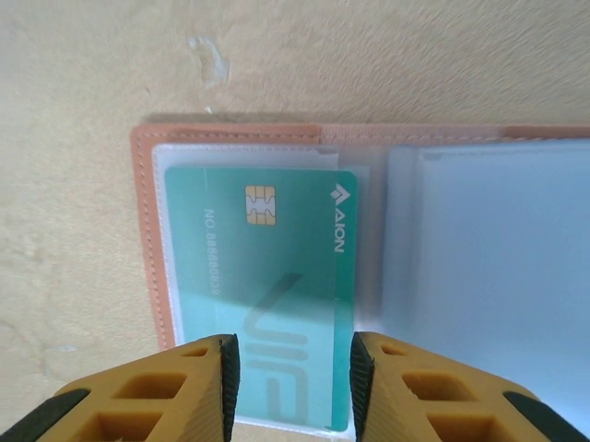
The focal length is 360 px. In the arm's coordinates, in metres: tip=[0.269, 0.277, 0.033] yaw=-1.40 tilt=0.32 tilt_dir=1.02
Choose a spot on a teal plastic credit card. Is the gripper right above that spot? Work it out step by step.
Teal plastic credit card: at (263, 276)
Going straight down, the gripper lands at: (307, 322)
Offset right in the image ≈ -0.014 m
Offset up in the image ≈ 0.014 m
Image right, in the arm's axes = (cos(yaw), sin(yaw)) = (cos(-1.40), sin(-1.40)) = (0.170, -0.985)
Image up, in the arm's axes = (-sin(yaw), cos(yaw)) = (0.985, 0.170)
Move = offset right × image right + offset up × image up = -0.014 × (0.170, -0.985) + 0.014 × (0.985, 0.170) = (0.011, 0.016) m
New position = tip + move = (0.269, 0.277) + (0.011, 0.016) = (0.280, 0.293) m
Distance to move = √(0.011² + 0.016²) = 0.019 m
Lined up (within 0.02 m)? 0.019 < 0.02, so yes
